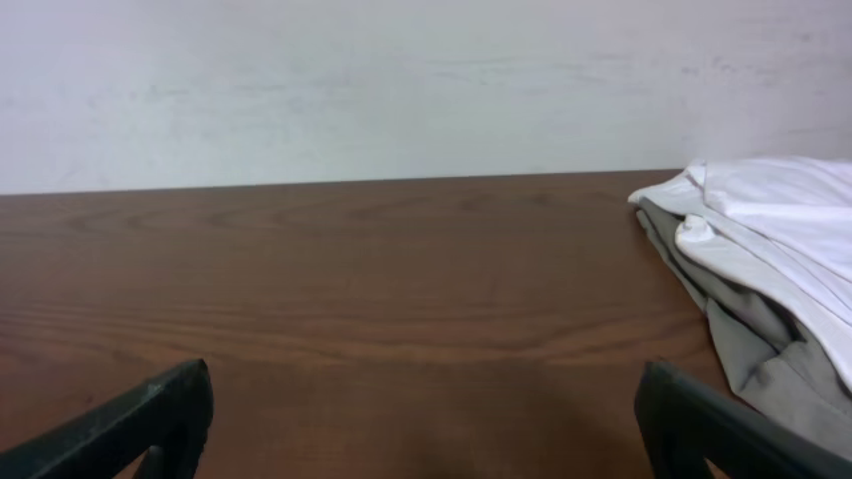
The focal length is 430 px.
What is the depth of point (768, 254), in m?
0.332
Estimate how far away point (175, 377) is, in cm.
8.3
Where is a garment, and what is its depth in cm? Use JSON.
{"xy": [779, 370], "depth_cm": 25.8}
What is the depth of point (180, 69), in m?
0.560
